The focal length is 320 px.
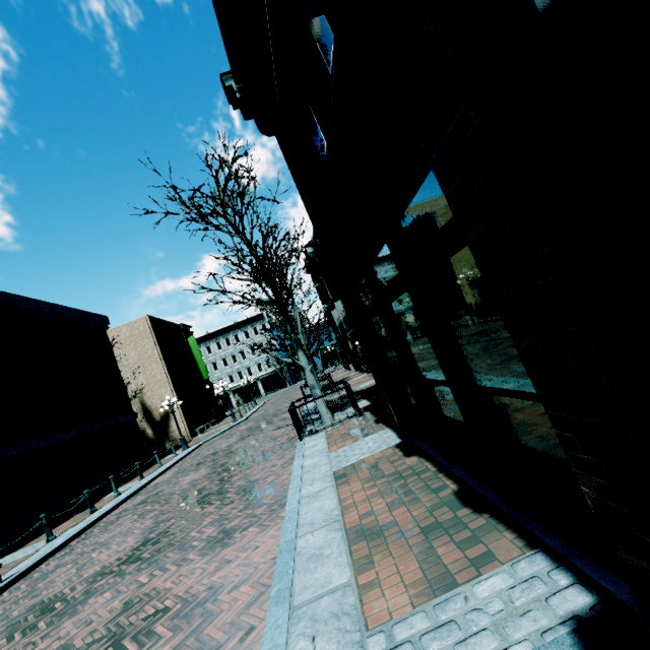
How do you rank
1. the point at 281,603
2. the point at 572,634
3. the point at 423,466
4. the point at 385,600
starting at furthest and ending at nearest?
1. the point at 423,466
2. the point at 281,603
3. the point at 385,600
4. the point at 572,634

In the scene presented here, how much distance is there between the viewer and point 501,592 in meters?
2.34

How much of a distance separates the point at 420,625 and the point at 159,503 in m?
10.1

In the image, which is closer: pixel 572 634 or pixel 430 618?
pixel 572 634

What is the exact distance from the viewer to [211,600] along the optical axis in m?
3.93

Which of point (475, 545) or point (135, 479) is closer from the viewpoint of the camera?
point (475, 545)

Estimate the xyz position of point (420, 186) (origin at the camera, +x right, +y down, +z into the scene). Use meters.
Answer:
(0.79, -1.14, 2.66)

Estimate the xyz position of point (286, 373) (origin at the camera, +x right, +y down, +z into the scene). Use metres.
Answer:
(-6.22, 7.88, 53.09)

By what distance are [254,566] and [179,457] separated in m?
16.2

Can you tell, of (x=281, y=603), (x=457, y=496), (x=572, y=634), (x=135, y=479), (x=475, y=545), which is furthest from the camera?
(x=135, y=479)

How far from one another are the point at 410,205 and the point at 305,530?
4238mm

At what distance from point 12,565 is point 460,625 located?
42.9ft

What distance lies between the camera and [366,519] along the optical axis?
13.4ft

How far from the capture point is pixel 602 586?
2045 mm

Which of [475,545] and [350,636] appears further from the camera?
[475,545]

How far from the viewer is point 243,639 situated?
3111mm

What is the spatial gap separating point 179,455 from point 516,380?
21.0 metres

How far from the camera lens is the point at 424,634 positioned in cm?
227

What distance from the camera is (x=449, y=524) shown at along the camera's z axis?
11.0ft

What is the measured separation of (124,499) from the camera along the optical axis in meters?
12.5

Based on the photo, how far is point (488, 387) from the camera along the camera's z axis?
2.88m

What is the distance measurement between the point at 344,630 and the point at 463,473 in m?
2.22

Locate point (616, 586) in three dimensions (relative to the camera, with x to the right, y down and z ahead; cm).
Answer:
(179, 161, 200)
